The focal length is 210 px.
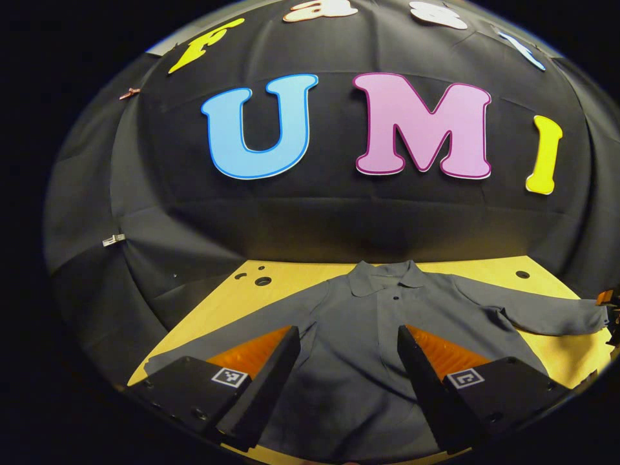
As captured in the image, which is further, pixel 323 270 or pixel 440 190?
pixel 323 270

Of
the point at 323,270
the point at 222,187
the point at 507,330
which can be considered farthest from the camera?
the point at 323,270

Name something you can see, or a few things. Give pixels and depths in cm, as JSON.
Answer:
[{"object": "grey garment", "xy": [377, 323], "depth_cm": 38.4}, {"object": "yellow table", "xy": [299, 270], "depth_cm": 65.9}]

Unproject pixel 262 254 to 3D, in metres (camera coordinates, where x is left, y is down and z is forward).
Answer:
(0.170, 0.087, 0.715)

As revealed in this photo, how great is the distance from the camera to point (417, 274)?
525 millimetres

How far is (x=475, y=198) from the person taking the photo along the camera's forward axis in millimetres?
414

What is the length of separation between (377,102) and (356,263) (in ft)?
1.746

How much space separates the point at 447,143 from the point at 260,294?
2.179 feet

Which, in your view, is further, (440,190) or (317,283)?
(317,283)

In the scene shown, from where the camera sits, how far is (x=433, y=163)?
0.402 meters

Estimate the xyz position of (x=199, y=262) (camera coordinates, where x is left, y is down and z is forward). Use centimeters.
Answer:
(43.5, 12.5, 71.8)

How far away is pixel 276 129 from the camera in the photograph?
0.455 m

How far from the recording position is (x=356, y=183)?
19.08 inches

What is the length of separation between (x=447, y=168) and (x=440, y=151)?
53mm

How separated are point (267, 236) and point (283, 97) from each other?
1.518ft

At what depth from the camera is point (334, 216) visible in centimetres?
55.4

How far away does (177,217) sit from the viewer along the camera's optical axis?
670 mm

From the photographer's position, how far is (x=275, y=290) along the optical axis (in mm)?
562
